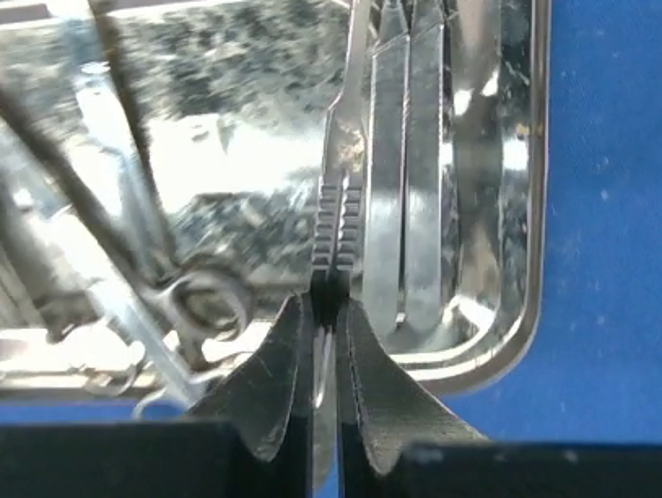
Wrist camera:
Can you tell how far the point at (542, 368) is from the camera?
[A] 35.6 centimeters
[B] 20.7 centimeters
[B]
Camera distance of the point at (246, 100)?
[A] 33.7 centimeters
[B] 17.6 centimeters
[B]
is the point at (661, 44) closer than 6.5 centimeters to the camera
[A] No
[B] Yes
[A]
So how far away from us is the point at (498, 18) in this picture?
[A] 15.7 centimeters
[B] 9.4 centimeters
[A]
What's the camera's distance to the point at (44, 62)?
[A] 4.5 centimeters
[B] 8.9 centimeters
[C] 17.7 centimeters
[C]
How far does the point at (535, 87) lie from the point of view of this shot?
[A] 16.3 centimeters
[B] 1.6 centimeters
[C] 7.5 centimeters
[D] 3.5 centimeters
[A]
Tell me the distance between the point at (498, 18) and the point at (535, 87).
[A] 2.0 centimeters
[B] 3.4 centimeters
[A]
